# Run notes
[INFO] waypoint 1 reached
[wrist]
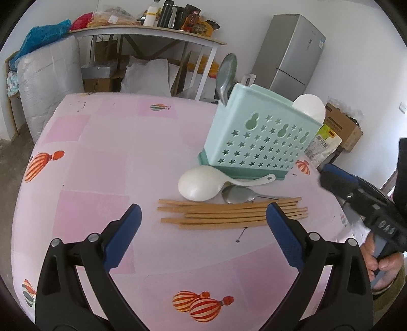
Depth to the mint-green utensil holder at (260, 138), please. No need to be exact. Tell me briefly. 211 millimeters.
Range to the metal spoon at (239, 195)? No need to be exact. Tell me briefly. Maybe 225 millimeters.
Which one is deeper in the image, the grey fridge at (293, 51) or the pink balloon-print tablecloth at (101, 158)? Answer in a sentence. The grey fridge is the farther one.
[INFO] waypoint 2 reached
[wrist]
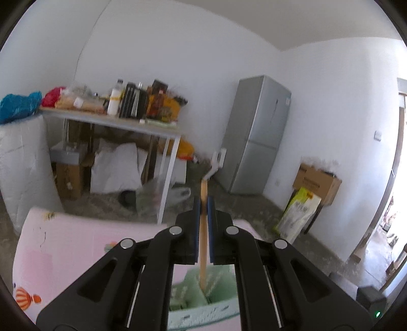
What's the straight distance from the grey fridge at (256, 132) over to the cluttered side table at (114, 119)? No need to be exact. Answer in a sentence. It's about 1617 millimeters.
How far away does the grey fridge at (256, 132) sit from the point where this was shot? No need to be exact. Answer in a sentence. The depth is 1873 millimeters.
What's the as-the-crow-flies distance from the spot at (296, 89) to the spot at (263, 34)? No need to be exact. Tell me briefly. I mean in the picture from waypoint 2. Estimated: 1256 millimeters.
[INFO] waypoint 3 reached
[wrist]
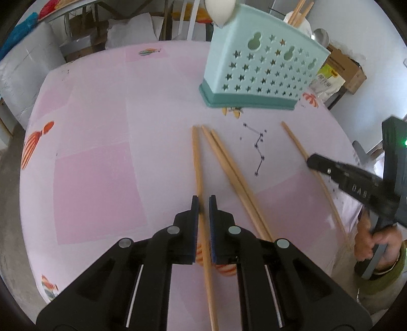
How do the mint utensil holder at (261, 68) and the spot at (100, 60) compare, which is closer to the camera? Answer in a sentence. It looks like the mint utensil holder at (261, 68) is nearer.
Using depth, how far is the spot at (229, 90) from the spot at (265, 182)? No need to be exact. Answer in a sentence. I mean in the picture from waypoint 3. It comes to 125 millimeters.
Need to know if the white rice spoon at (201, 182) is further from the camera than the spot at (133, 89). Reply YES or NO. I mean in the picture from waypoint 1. NO
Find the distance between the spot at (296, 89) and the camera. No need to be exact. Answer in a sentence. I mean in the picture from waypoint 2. The camera is 1905 millimeters from the spot at (296, 89).
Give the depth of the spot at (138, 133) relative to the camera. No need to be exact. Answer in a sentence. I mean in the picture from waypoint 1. The camera is 267 millimeters from the spot at (138, 133).
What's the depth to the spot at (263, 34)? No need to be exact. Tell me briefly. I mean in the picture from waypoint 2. Maybe 1993 millimeters.
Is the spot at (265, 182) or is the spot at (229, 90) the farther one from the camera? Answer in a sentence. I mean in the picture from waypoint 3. The spot at (229, 90) is further away.
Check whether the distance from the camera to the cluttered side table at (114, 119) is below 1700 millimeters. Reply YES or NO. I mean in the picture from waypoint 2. YES
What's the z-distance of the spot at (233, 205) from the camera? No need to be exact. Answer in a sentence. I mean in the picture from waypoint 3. I'd estimate 143 millimeters.
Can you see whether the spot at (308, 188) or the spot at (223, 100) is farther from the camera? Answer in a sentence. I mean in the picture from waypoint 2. The spot at (223, 100) lies farther out.
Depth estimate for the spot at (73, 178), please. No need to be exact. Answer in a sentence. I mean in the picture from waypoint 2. I'd say 907 millimeters.
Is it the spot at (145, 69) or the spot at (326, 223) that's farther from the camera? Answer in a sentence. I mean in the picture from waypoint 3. That's the spot at (145, 69).
